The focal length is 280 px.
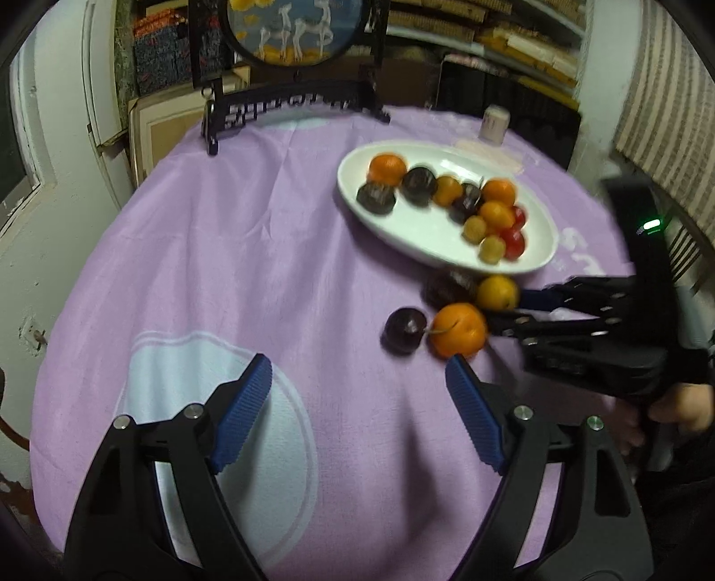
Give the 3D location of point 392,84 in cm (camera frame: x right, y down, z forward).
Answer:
(16.0, -90.6, 100.8)

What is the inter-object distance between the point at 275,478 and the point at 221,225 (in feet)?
0.758

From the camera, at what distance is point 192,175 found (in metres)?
0.329

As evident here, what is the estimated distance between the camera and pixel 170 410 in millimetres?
126

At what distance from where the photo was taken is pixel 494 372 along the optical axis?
171 mm

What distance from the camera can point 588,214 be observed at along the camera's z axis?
0.371 m

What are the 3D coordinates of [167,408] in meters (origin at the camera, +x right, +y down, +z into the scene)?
(-0.117, 0.077, 0.127)

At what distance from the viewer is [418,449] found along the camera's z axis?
0.135m

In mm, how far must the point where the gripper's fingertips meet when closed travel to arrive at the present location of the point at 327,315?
59

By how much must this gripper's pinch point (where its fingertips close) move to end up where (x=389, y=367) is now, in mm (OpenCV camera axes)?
(21, 19, 40)

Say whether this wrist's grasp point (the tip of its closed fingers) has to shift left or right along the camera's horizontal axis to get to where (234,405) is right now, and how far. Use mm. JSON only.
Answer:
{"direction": "left", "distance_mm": 41}

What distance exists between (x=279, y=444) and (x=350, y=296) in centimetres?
11.5

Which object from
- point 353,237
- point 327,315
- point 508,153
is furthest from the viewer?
point 508,153

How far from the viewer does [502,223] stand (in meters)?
0.249

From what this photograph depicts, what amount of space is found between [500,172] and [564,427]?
1.204 feet

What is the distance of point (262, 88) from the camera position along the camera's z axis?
15.95 inches

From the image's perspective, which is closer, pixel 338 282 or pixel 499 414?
pixel 499 414

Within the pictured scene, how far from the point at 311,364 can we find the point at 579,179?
191.5 centimetres

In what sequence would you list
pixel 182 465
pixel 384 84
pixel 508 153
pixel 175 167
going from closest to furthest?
pixel 182 465 → pixel 175 167 → pixel 508 153 → pixel 384 84

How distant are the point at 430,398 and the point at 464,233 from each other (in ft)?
0.541

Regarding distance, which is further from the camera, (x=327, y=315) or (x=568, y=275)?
(x=568, y=275)

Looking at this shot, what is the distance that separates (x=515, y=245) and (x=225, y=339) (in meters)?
0.261

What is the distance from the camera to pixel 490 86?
40.03 inches

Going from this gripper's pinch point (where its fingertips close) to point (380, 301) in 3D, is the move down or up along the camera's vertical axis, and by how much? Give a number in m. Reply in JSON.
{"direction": "up", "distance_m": 0.022}

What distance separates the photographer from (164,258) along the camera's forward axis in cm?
21.4

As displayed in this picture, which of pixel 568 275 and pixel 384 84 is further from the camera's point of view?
pixel 384 84

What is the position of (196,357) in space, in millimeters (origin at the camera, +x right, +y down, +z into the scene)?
(-107, 50, 156)
